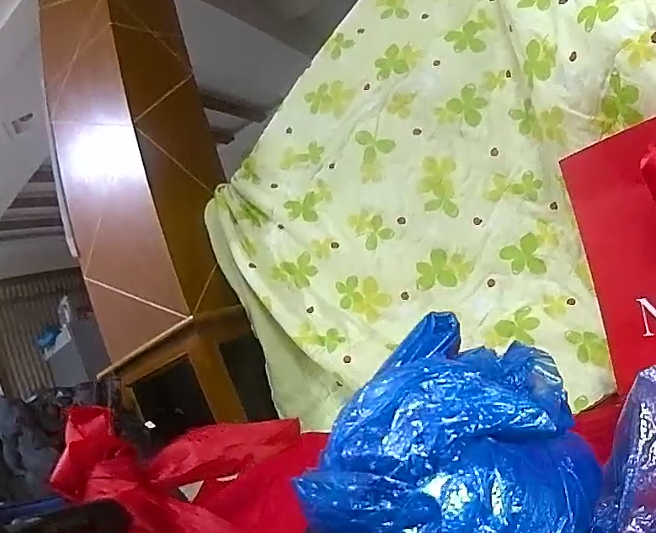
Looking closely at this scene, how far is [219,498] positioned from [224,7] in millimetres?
2934

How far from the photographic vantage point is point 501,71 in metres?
1.093

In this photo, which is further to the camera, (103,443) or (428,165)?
(428,165)

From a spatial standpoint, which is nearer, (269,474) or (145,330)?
(269,474)

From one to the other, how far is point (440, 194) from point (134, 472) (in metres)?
1.021

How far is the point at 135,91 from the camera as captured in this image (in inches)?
55.37

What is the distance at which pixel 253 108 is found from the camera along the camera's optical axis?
4.027m

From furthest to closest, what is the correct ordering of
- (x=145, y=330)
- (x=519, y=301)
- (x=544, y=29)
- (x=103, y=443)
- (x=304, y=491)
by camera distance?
(x=145, y=330)
(x=519, y=301)
(x=544, y=29)
(x=103, y=443)
(x=304, y=491)

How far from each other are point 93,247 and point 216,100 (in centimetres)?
252.2

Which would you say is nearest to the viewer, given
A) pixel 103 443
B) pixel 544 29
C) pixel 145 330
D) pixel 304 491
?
pixel 304 491

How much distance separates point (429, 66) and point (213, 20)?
2.259 m

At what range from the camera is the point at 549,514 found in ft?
0.267

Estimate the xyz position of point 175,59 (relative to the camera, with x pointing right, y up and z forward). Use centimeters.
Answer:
(-54.5, 73.4, 163.3)

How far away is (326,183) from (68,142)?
2.846ft

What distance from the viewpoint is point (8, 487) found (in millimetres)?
853

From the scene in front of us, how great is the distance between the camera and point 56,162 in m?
1.498

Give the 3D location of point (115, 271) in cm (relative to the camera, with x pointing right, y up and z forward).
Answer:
(-61.0, 1.4, 139.4)

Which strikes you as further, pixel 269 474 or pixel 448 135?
pixel 448 135

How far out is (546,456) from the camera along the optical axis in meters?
0.092

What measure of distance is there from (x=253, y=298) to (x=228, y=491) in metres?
0.604

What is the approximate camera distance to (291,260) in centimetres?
131.4

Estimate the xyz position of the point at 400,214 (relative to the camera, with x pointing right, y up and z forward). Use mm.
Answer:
(166, 124, 1201)

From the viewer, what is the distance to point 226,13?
9.649ft
